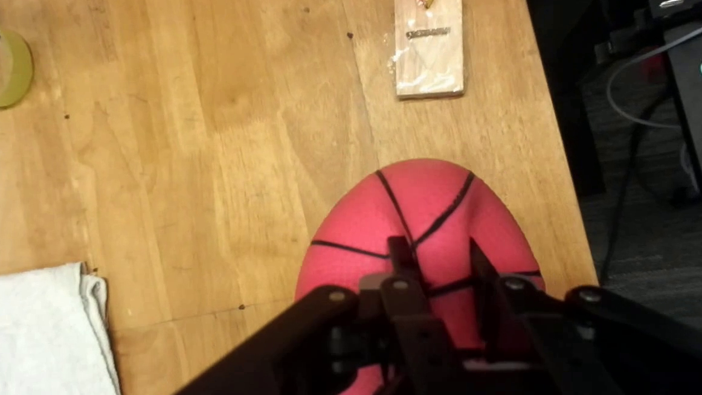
[request] How far does the folded white cloth at (42, 348) lie from the point of view of this shot?
[reply] 44.4 centimeters.
[request] The point at (100, 293) is less than 20 centimeters from camera, true?
[reply] No.
[request] Is the point at (8, 61) located more distant from the camera compared to the point at (266, 314)?
[reply] Yes.
[request] How far is the point at (343, 135) from where the picture was taken?
[reply] 38.5 centimeters.
[request] distance from camera to the point at (188, 191)?
[reply] 42.1 centimeters.
[request] Please identify which of the point at (683, 298) and the point at (19, 307) is nearest the camera.
[reply] The point at (19, 307).
